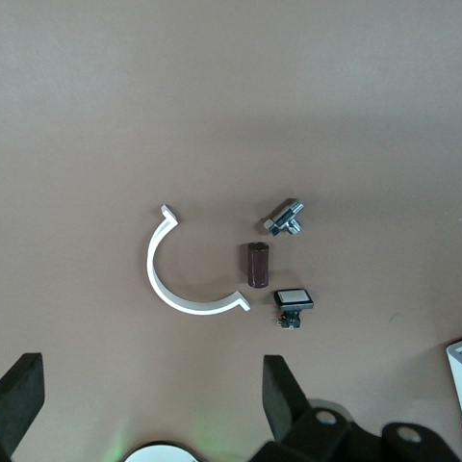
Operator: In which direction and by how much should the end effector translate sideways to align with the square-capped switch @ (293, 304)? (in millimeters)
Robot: right: 181mm
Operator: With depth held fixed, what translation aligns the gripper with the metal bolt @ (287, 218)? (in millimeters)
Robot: right: 162mm, up: 54mm
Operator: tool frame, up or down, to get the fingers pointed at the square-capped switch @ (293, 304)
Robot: down
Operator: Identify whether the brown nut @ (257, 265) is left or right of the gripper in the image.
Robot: right
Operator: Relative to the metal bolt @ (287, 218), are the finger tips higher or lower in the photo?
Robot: lower
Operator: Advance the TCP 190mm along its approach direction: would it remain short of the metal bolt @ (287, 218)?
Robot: yes
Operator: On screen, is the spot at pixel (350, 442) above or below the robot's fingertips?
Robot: below
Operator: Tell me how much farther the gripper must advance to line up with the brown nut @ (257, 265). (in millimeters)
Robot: 366mm
